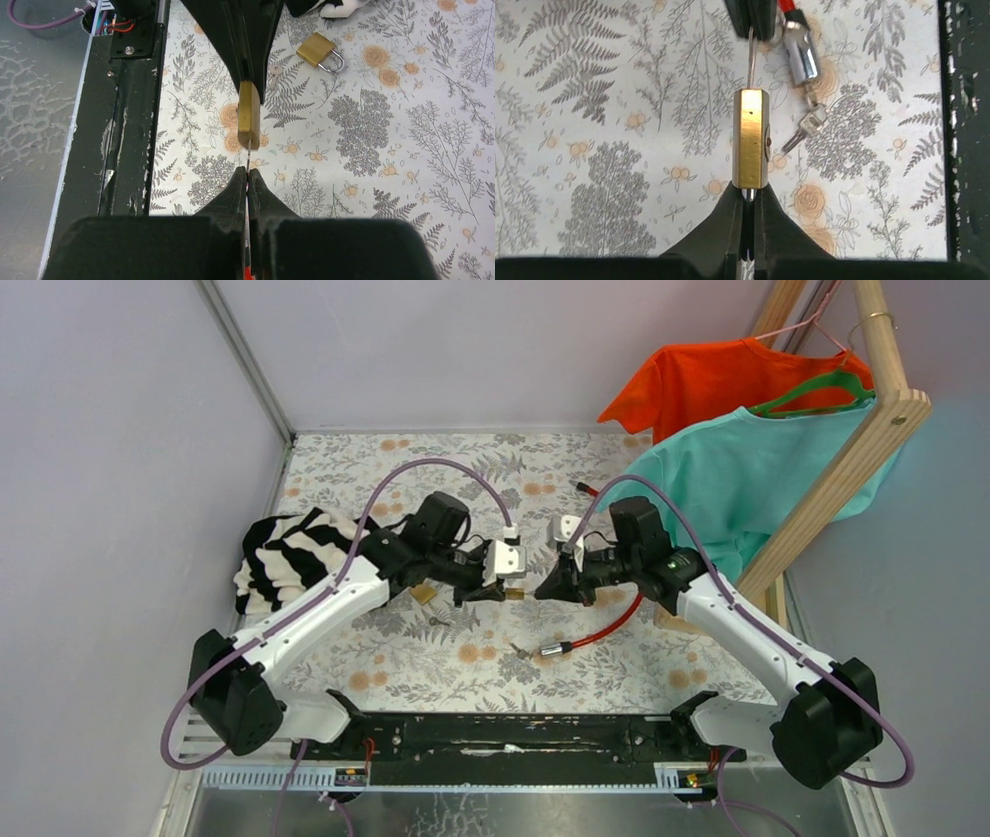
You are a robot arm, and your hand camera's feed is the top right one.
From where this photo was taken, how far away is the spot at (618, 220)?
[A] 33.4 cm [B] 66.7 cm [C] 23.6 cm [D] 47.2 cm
A
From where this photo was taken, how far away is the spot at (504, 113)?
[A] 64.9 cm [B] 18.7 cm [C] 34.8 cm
C
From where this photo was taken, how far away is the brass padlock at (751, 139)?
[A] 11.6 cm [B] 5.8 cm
A
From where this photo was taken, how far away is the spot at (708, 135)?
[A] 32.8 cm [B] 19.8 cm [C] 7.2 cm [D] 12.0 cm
A
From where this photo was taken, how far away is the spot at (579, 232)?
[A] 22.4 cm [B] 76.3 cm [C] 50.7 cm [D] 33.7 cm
D
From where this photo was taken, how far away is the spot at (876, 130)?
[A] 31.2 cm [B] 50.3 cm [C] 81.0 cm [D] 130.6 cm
A
